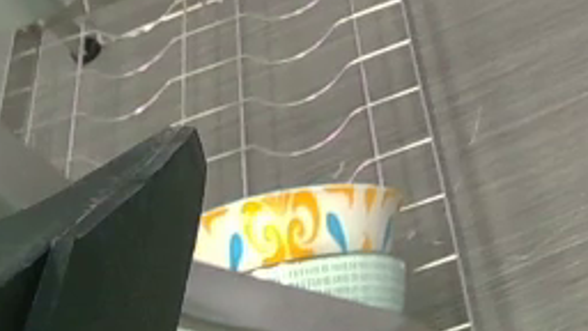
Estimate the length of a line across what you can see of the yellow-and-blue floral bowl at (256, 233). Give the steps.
Real span ≈ 3.2 cm
Edge pixels: (293, 189), (303, 259)
Span in the image = √((303 − 293)² + (259 − 189)²) = 71 px
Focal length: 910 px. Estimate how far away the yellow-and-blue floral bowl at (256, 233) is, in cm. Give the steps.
Depth = focal length × real span ÷ span in the image = 910 × 3.2 ÷ 71 = 41.0 cm
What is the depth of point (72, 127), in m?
0.670
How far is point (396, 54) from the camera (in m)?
0.622
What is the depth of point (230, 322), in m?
0.281
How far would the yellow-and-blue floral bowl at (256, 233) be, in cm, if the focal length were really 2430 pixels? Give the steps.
Depth = focal length × real span ÷ span in the image = 2430 × 3.2 ÷ 71 = 109.5 cm
